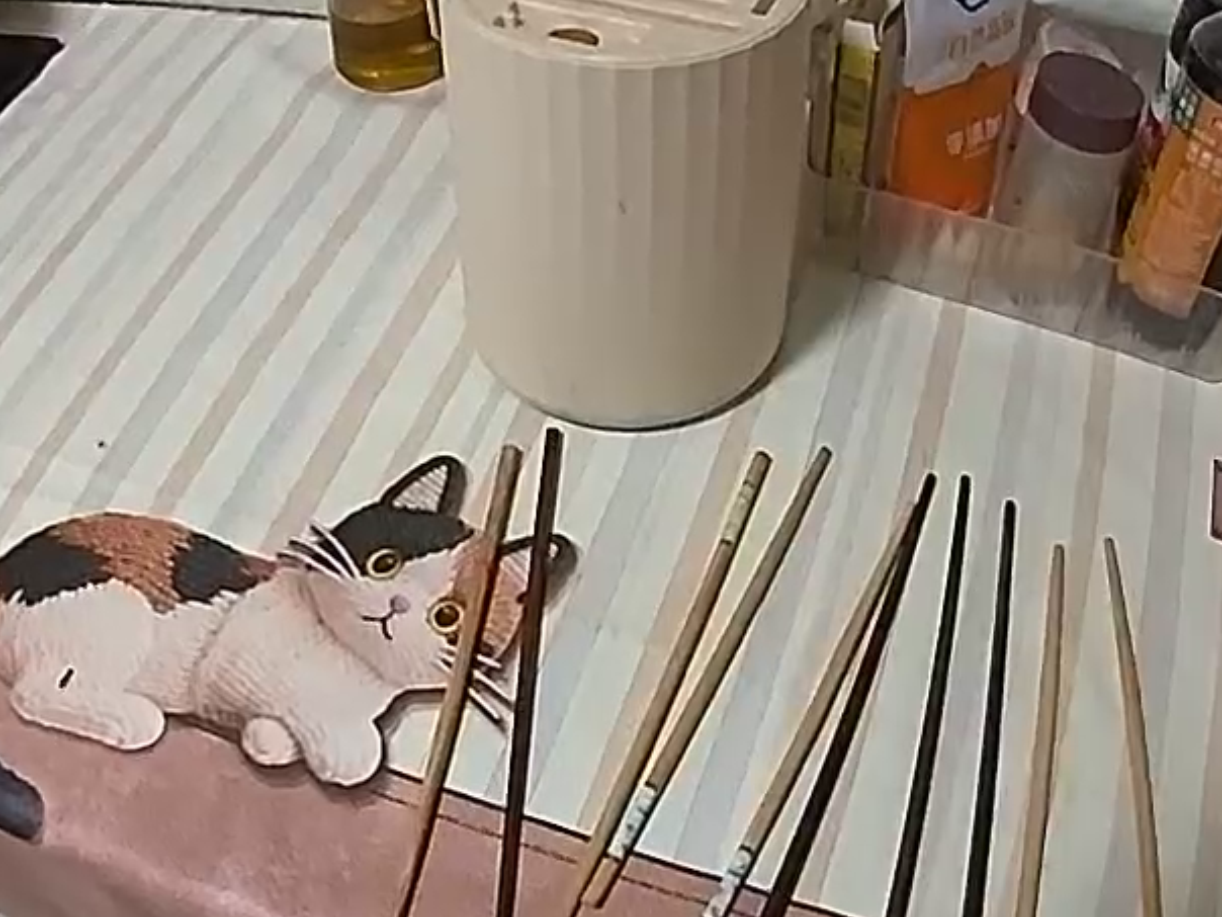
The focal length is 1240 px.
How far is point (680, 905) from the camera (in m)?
0.45
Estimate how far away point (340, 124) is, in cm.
71.0
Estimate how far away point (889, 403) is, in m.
0.57
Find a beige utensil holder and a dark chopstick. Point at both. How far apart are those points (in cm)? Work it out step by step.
Beige utensil holder: pixel (620, 33), depth: about 41.4 cm
Dark chopstick: pixel (866, 673), depth: about 49.3 cm
Gap across the image: about 25.8 cm
Depth gap = 49.3 - 41.4 = 7.9 cm
Distance = sqrt(gap across the image^2 + depth gap^2) = sqrt(25.8^2 + 7.9^2) = 27.0 cm
